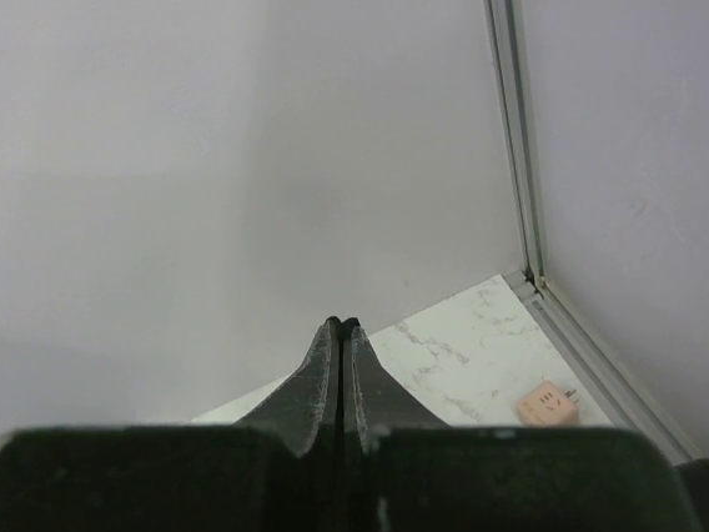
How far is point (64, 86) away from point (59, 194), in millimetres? 128 millimetres
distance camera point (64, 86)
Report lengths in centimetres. 49.0 centimetres
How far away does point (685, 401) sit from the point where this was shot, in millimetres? 593 millimetres
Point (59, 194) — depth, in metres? 0.556 metres
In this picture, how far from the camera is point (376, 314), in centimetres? 83.6 centimetres
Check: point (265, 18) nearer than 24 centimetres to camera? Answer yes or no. No
